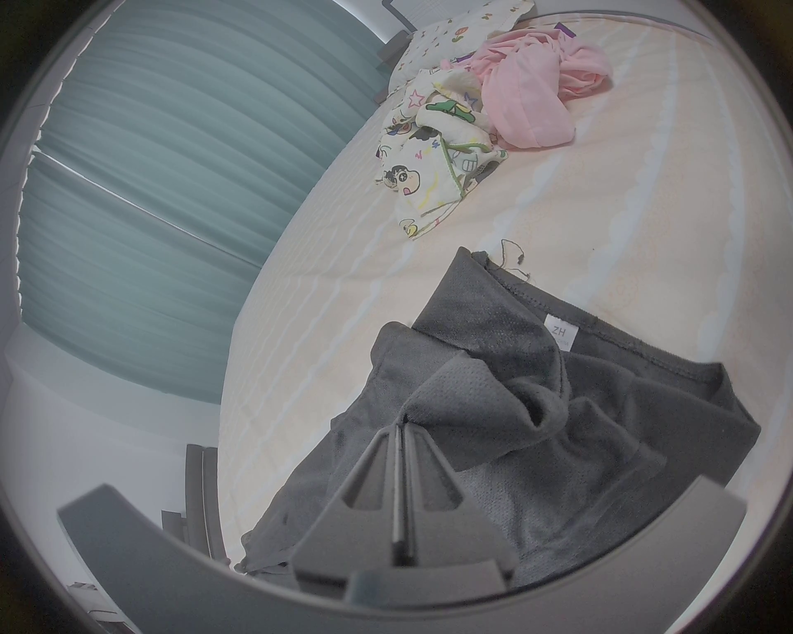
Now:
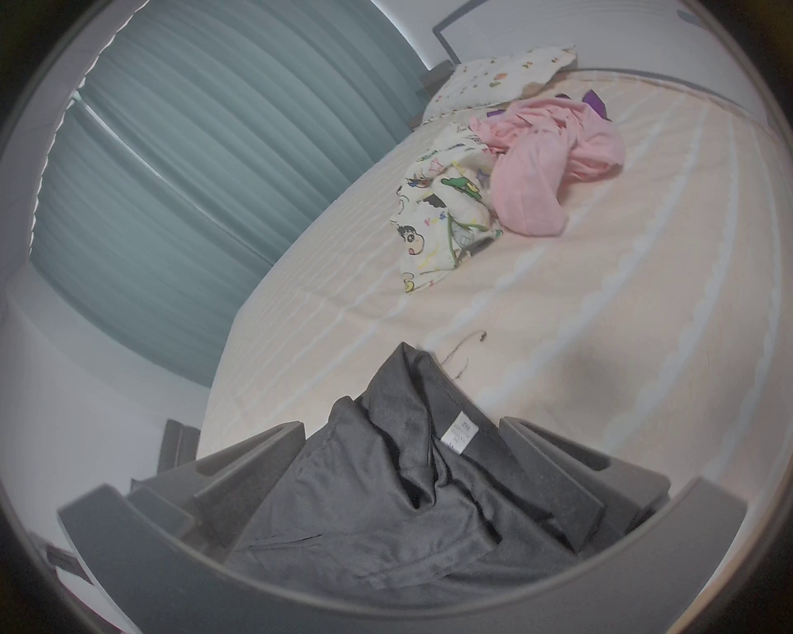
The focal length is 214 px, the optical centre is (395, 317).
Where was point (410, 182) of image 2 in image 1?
[390, 131]
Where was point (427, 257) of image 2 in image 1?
[426, 192]
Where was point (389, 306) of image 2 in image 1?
[391, 260]
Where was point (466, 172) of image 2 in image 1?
[452, 95]
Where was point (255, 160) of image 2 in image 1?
[225, 165]
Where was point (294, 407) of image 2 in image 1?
[301, 402]
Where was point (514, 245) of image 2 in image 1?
[525, 161]
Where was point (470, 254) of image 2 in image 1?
[476, 181]
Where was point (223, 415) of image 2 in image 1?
[235, 428]
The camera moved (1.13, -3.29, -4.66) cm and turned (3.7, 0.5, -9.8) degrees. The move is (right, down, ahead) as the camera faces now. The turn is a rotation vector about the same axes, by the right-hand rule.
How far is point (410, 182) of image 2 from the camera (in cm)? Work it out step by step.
Match in image 1: (390, 131)
Lens distortion: too large to triangulate
Estimated depth ≈ 32.1 cm
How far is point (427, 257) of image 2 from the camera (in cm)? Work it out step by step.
Match in image 1: (426, 192)
Lens distortion: too large to triangulate
Estimated depth ≈ 24.6 cm
